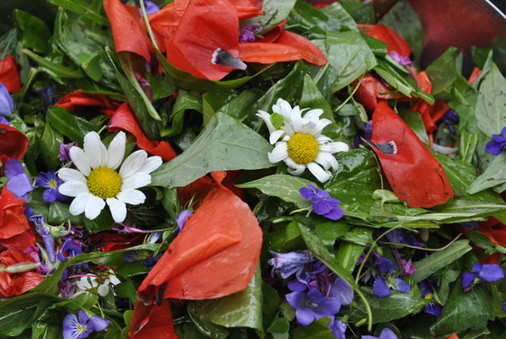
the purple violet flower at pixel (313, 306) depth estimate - 217 millimetres
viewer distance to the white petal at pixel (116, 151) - 232 millimetres
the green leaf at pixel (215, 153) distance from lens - 226 millimetres
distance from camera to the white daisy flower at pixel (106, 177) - 232 millimetres
